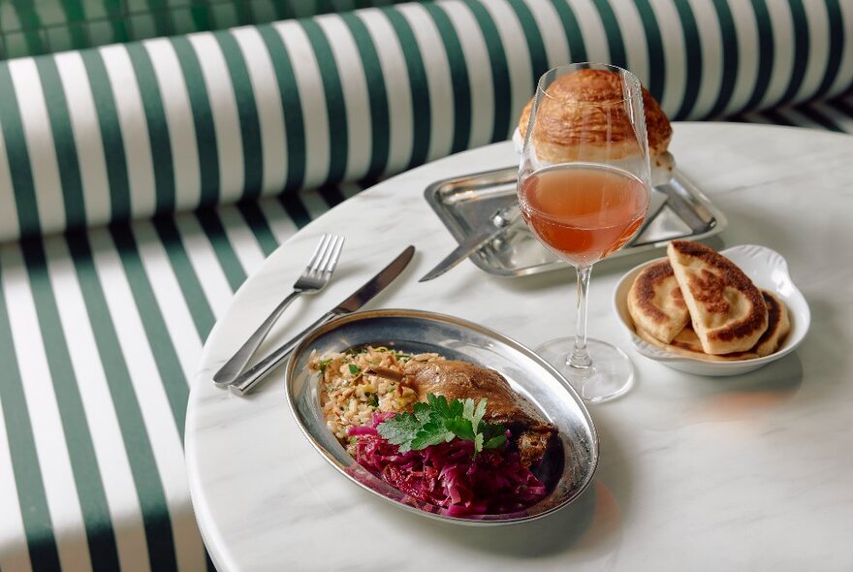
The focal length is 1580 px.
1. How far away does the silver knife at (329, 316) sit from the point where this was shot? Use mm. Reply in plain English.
The distance from the camera to the silver knife at (329, 316) is 1073mm.
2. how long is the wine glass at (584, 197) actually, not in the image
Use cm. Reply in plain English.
In real life, the wine glass at (584, 197) is about 20cm long.
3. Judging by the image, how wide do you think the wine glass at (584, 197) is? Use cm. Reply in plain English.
Width-wise, the wine glass at (584, 197) comes in at 8cm.
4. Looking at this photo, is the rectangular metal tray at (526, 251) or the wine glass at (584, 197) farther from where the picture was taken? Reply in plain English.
Between the rectangular metal tray at (526, 251) and the wine glass at (584, 197), the greater distance from the camera belongs to the rectangular metal tray.
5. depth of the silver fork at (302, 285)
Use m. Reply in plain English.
The estimated depth of the silver fork at (302, 285) from the camera is 1.10m.
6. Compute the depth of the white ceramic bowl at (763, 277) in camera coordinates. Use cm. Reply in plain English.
The white ceramic bowl at (763, 277) sits 109cm from the camera.
